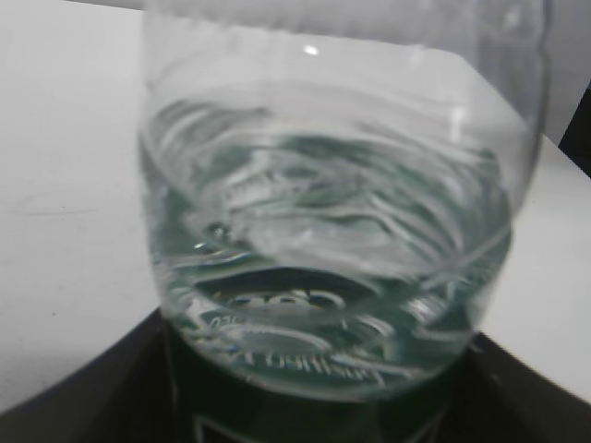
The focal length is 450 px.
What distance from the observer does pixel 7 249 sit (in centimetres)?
16.9

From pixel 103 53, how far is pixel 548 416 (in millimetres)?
375

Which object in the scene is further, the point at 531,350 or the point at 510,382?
the point at 531,350

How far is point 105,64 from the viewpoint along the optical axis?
0.338 m

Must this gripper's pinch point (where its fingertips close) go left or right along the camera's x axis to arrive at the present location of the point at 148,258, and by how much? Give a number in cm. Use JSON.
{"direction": "left", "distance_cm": 5.9}

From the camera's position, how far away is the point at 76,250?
0.173 m

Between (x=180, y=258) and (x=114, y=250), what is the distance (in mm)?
25

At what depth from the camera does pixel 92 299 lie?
155mm

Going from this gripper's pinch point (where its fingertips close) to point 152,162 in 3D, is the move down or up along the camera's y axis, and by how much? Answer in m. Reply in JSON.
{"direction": "up", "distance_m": 0.054}

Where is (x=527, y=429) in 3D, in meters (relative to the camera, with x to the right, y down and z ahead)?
(0.033, 0.032, 0.065)

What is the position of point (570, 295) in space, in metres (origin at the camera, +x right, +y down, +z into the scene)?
(0.113, 0.037, 0.189)

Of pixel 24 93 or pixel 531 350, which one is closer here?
pixel 531 350

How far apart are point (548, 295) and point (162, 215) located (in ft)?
0.546

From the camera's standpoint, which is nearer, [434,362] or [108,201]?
[434,362]

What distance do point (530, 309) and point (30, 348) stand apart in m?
0.176

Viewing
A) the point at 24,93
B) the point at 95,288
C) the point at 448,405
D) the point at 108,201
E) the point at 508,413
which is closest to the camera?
the point at 508,413

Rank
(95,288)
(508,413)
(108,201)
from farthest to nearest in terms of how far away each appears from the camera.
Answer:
(108,201)
(95,288)
(508,413)

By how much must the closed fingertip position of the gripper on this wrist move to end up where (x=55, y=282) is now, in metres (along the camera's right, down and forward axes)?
(-0.085, -0.005, 0.038)

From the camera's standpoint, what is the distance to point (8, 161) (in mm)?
216

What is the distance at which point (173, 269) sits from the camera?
171mm

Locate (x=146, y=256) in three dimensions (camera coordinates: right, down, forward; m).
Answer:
(-0.058, 0.019, 0.176)

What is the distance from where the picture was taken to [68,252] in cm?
17.2

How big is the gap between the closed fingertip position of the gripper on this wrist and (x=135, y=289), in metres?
0.071

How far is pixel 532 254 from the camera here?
0.210m

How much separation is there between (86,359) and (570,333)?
0.552 ft

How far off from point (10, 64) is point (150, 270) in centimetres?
23.7

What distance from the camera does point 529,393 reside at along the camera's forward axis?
0.075m
